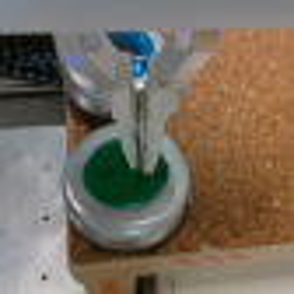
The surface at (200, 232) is 0.000m above the table.
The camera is 0.209m above the table.
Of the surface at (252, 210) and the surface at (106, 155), the surface at (252, 210) is lower.
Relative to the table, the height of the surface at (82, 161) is 0.037m.
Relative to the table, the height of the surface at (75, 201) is 0.033m.
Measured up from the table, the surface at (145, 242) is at 0.021m.
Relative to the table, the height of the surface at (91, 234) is 0.023m.
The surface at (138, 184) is 0.040m above the table.
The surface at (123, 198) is 0.039m above the table.
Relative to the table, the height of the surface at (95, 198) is 0.038m.
